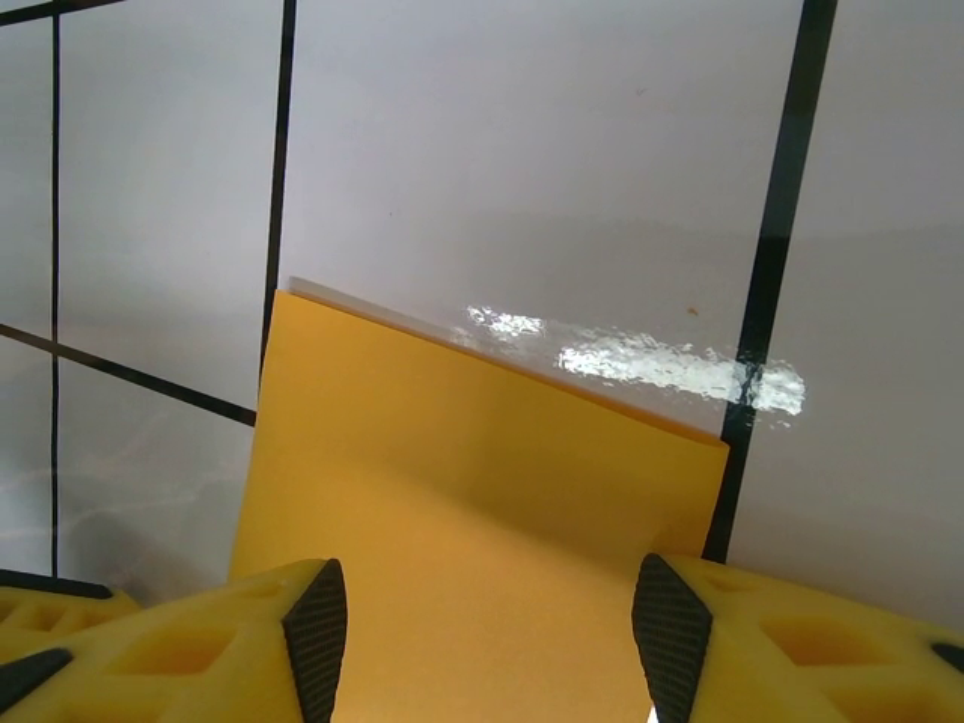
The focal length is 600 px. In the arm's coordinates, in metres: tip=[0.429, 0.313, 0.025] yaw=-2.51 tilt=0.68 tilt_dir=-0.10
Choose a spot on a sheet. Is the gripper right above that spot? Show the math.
Sheet: at (482, 497)
Going straight down, the gripper lands at: (530, 563)
Gap right in the picture ≈ -0.009 m
Gap up in the picture ≈ 0.010 m
Picture right, in the arm's axes = (cos(yaw), sin(yaw)) = (cos(-2.51), sin(-2.51)) = (-0.807, -0.590)
Picture up, in the arm's axes = (-sin(yaw), cos(yaw)) = (0.590, -0.807)
Move = gap right · picture right + gap up · picture up = -0.009 · (-0.807, -0.590) + 0.010 · (0.590, -0.807) = (0.013, -0.003) m
Goal = tip + move = (0.429, 0.313) + (0.013, -0.003) = (0.442, 0.310) m
Distance to move = √(0.013² + (-0.003)²) = 0.013 m
Lined up (within 0.02 m)? 0.013 < 0.02, so yes
